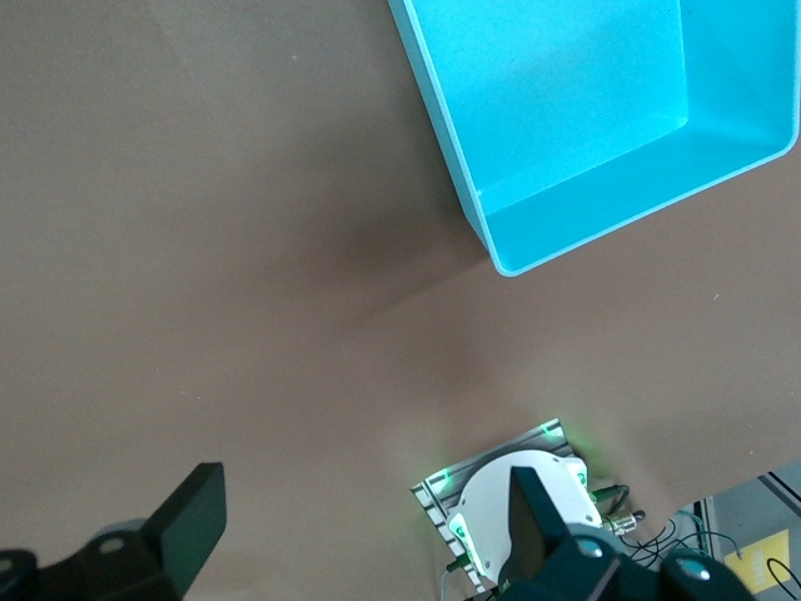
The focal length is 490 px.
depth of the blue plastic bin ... 41.5cm.
